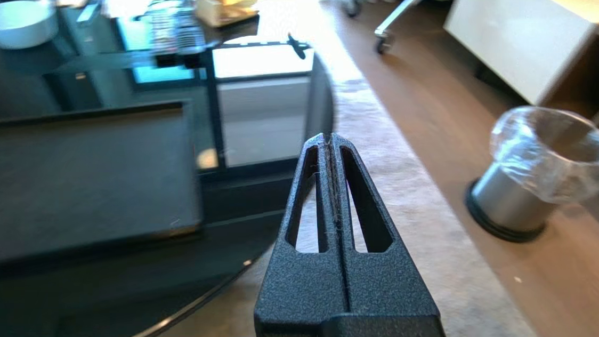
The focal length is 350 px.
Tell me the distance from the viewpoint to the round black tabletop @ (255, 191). 456 millimeters.
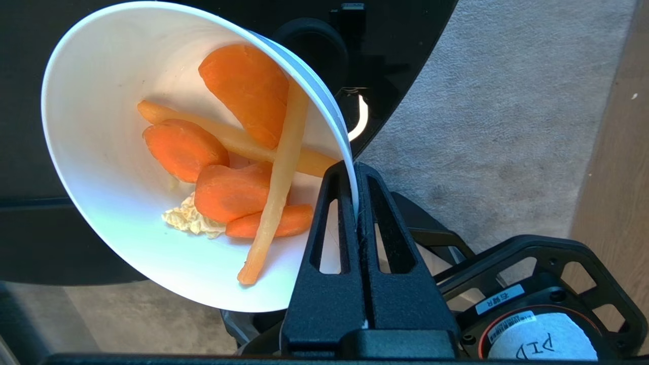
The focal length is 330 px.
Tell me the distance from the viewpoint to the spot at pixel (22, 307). 1062 millimeters.
